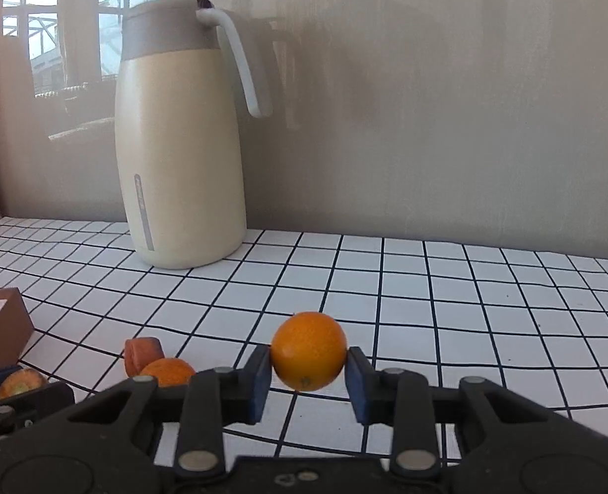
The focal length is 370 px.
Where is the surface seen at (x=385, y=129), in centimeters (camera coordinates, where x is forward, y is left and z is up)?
(39.5, -9.1, 13.3)

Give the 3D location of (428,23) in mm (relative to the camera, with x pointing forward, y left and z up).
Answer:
(332, -133, 244)

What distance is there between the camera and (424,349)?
25.5cm

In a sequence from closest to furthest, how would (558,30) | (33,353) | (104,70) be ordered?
(33,353), (558,30), (104,70)

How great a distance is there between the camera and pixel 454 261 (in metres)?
0.368

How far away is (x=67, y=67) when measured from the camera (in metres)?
0.439

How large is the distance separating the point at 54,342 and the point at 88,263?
0.145 meters

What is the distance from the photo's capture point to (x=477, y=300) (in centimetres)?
30.6

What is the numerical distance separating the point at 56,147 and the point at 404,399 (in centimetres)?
64.5

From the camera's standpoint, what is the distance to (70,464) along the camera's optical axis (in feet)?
0.151

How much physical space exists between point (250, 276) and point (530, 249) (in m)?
0.345

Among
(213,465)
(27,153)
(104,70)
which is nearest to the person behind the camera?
(213,465)

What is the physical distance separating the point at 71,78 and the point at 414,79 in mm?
490

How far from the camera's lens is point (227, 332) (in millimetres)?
280

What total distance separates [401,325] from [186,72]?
286 millimetres

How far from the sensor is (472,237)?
42.2cm

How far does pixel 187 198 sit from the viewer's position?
335mm

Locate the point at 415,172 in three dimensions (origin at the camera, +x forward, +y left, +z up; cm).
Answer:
(40.8, -12.8, 8.7)

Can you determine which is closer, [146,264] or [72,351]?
[72,351]

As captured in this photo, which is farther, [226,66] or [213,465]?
[226,66]

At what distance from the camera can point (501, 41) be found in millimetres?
319

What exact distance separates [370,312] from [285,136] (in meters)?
0.235

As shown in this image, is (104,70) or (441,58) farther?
(104,70)
